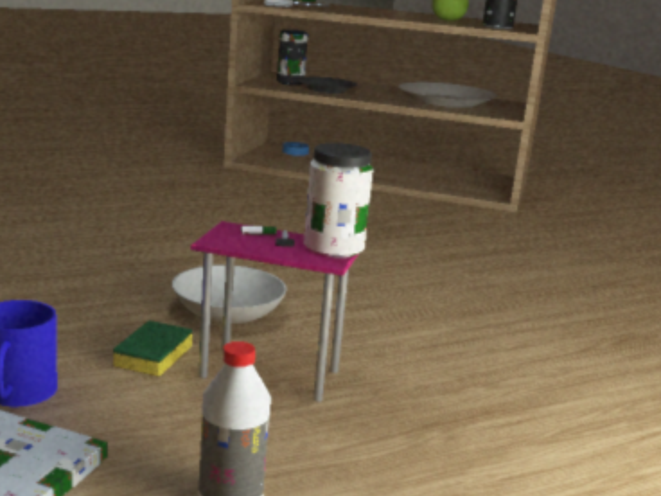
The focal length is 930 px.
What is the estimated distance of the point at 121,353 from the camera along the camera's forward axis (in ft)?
3.85

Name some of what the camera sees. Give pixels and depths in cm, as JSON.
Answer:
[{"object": "bowl", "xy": [245, 292], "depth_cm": 142.9}, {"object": "jar", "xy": [338, 200], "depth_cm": 109.0}, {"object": "sponge", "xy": [153, 347], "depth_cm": 118.9}]

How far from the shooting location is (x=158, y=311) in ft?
4.47

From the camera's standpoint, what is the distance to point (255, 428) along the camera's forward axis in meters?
0.88

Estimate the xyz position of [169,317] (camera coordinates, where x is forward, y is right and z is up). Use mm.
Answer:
(1348, -236, -101)

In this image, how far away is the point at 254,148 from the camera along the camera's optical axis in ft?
7.68

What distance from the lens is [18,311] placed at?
1.12 m

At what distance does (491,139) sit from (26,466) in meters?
2.08

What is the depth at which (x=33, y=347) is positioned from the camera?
3.451 ft

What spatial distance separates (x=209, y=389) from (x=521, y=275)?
90.0 cm

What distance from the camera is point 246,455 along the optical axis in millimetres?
882

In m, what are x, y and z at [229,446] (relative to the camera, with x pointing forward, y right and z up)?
(0.875, -0.097, -0.189)

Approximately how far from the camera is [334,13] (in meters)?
2.03

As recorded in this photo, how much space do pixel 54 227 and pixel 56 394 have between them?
2.105 ft
